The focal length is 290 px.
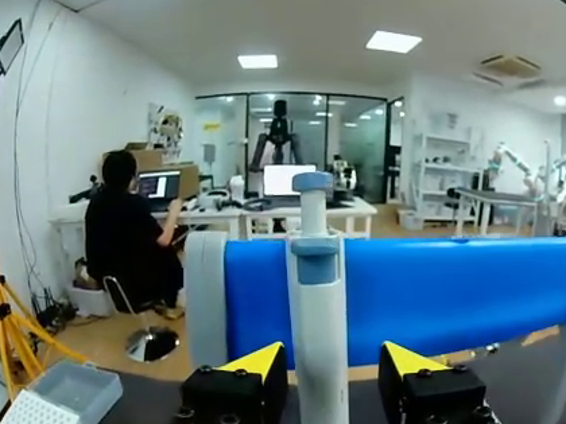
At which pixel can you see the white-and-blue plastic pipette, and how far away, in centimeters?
[320, 292], 10.5 centimeters

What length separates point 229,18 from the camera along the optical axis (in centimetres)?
269.3

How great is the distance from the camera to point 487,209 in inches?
94.91

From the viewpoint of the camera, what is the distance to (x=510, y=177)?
3.901m

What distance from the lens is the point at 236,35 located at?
3.234m

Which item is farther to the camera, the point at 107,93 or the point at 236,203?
the point at 107,93

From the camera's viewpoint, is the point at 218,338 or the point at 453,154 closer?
the point at 218,338

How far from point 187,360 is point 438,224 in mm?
4063

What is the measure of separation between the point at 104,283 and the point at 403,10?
328.0 cm

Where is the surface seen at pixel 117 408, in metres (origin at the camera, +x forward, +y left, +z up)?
(0.282, 0.249, -0.260)

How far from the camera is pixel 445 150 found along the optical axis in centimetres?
410.0

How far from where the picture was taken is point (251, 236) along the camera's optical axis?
169.4 centimetres

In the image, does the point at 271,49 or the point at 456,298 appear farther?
the point at 271,49

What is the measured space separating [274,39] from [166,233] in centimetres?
316.7

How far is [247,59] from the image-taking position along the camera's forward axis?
13.452 feet

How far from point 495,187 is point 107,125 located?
5.970 meters

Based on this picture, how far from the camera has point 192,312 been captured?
0.131 m

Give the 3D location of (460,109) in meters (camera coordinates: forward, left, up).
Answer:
(3.938, -2.883, 1.825)
